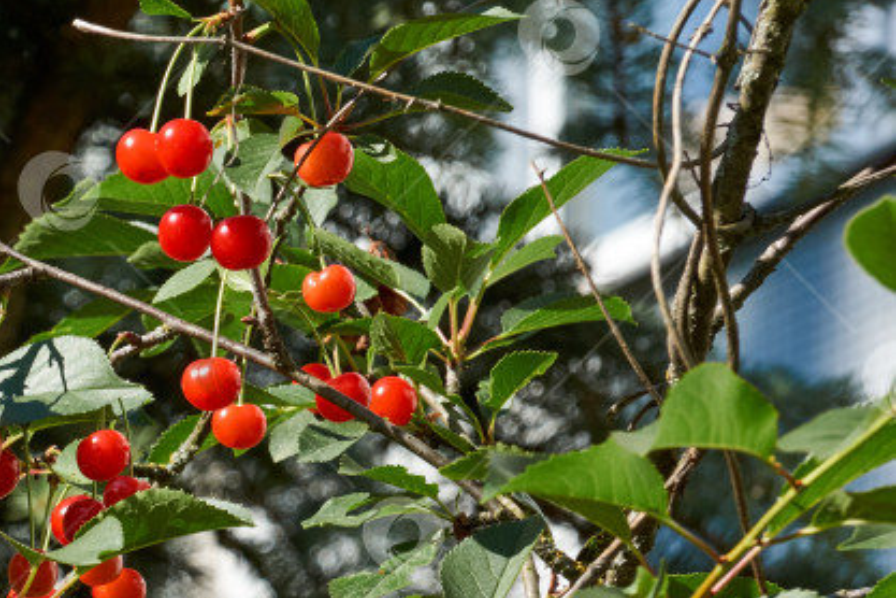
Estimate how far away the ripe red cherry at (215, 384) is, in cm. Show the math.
Edges: (180, 384), (242, 384)
Physical size: about 2.1 cm
Size in the image = 242 - 180 = 62 px
Focal length: about 4490 px
Depth = focal length * physical size / size in the image = 4490 * 2.1 / 62 = 152.1 cm
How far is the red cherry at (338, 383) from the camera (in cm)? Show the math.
Edges: (303, 366), (369, 403)
Physical size: about 2.6 cm
Size in the image = sqrt((369 - 303)^2 + (403 - 366)^2) = 76 px
Depth = focal length * physical size / size in the image = 4490 * 2.6 / 76 = 153.6 cm
